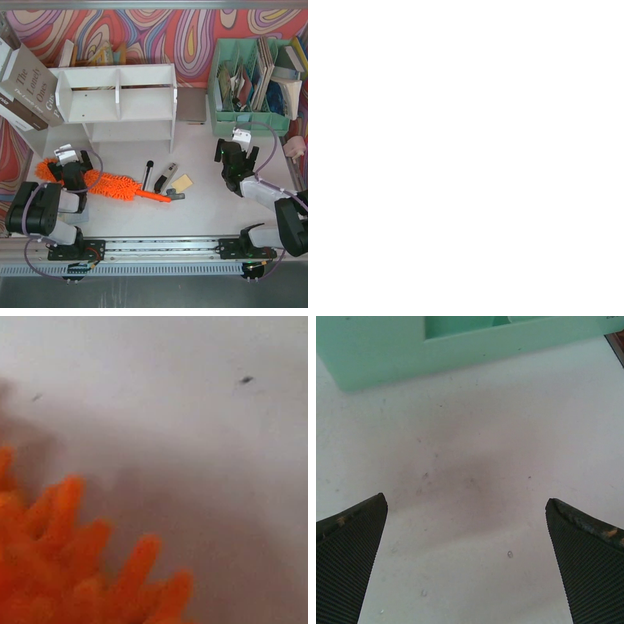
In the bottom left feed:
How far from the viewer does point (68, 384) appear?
23.7 centimetres

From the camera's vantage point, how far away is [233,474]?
21.5 centimetres

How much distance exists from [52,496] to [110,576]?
1.28 inches

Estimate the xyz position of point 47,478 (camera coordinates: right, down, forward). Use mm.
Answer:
(-37, 3, 220)

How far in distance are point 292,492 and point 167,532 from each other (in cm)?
4.5

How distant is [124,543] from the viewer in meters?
0.207

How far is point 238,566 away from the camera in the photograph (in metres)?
0.200

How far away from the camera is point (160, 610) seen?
167 mm

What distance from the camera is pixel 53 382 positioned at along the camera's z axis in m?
0.238

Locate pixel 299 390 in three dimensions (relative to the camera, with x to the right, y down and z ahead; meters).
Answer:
(0.054, -0.030, 0.229)

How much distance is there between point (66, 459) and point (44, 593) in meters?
0.071

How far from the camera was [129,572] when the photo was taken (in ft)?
0.561

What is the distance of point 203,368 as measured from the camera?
236mm

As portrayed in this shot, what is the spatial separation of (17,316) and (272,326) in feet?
0.341

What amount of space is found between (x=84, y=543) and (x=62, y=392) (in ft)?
0.256

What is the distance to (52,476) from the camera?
0.220 m

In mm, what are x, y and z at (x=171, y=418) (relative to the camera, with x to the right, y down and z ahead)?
(7, -19, 227)
